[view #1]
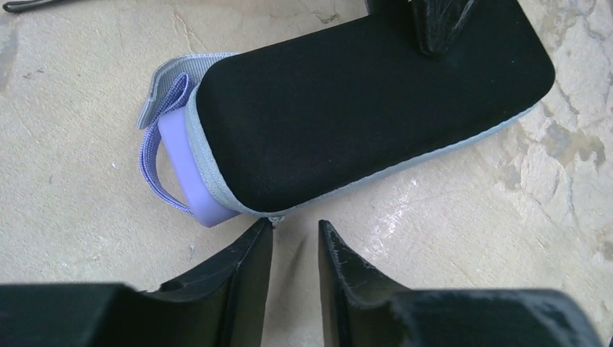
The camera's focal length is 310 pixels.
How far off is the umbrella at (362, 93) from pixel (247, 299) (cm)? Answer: 8.7
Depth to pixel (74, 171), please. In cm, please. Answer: 15.5
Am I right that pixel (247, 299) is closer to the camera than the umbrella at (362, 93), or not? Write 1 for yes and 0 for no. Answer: 1
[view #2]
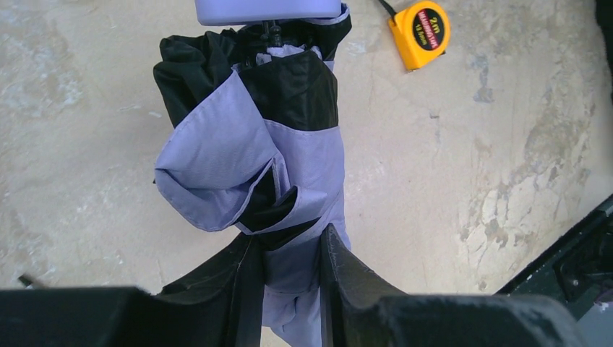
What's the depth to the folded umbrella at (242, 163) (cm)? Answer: 10.4
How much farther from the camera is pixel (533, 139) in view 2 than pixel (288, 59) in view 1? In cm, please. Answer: 27.9
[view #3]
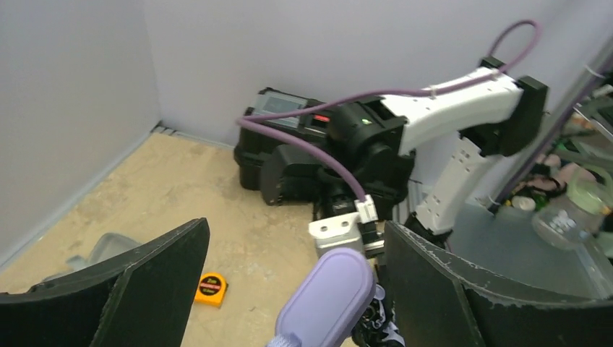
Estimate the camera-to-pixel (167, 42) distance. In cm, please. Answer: 82.0
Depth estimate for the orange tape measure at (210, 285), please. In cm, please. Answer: 57.9
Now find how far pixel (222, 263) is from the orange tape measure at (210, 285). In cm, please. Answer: 6.6
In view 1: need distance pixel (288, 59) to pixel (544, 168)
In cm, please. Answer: 18.3
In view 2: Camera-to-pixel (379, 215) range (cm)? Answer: 33.3
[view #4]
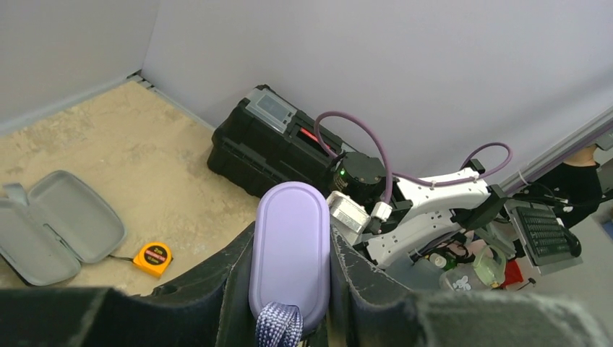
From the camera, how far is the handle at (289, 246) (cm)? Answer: 10.9
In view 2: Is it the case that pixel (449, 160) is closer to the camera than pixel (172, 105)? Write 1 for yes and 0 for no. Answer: 0
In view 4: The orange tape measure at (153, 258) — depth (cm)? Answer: 56.8
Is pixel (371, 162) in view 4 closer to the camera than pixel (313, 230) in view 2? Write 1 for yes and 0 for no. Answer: 0
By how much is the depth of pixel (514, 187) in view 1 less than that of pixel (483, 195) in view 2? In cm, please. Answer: 18.8
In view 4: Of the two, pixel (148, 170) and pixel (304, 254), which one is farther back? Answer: pixel (148, 170)
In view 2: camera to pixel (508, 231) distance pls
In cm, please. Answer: 40.6
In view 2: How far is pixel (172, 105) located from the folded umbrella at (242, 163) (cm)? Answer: 3.4
